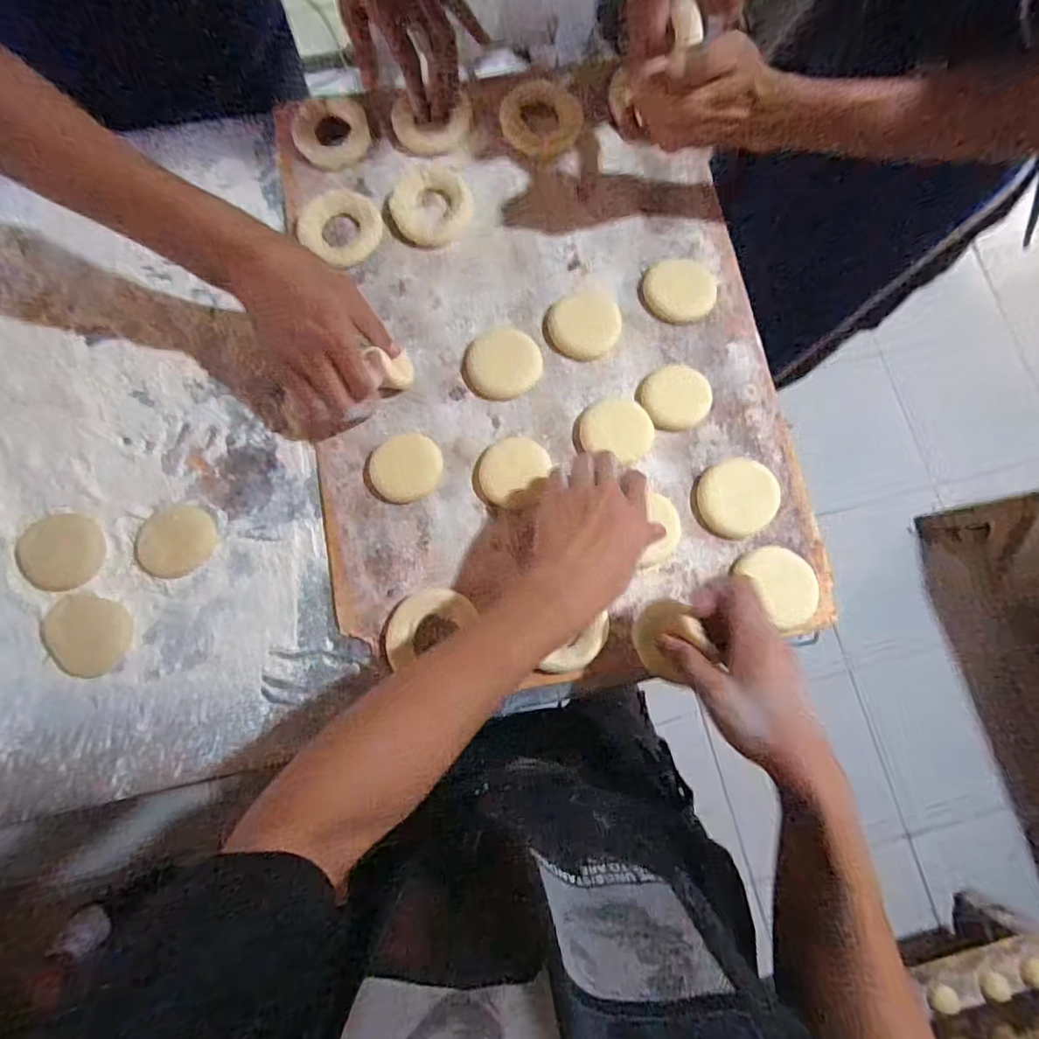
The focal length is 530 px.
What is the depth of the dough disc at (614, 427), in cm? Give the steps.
Endpoints: (574, 431), (655, 431)
Real size: about 7.3 cm
Size in pixels = 655 - 574 = 81 px
Distance from the camera = focal length * real size / size in pixels = 530 * 7.3 / 81 = 47.8 cm
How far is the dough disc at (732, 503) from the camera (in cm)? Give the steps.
Endpoints: (693, 498), (781, 498)
Real size: about 7.8 cm
Size in pixels = 781 - 693 = 88 px
Distance from the camera = focal length * real size / size in pixels = 530 * 7.8 / 88 = 47.0 cm
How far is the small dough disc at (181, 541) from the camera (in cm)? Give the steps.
Endpoints: (135, 541), (218, 541)
Real size: about 7.2 cm
Size in pixels = 218 - 135 = 83 px
Distance from the camera = focal length * real size / size in pixels = 530 * 7.2 / 83 = 46.0 cm
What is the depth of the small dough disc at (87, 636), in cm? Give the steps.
Endpoints: (40, 635), (133, 635)
Real size: about 7.8 cm
Size in pixels = 133 - 40 = 93 px
Distance from the camera = focal length * real size / size in pixels = 530 * 7.8 / 93 = 44.5 cm
